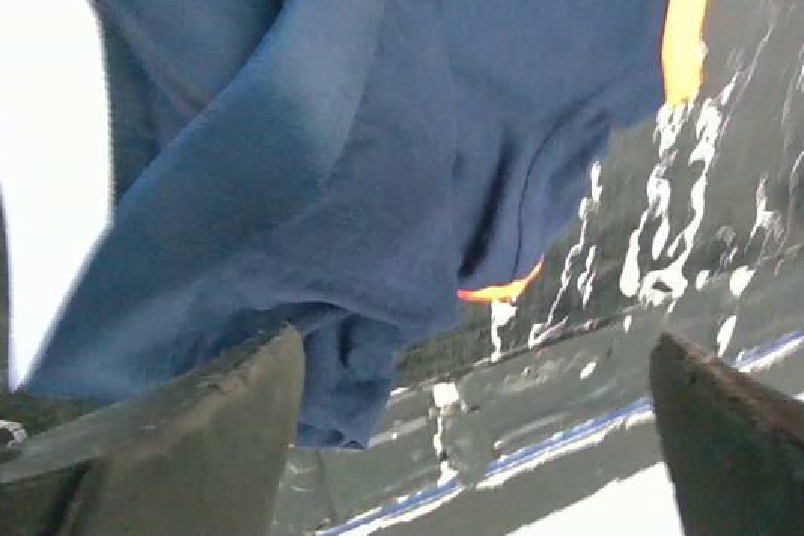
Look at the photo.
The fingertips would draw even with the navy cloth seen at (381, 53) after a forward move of 5.9 cm.
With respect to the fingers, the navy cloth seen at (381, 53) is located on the left.
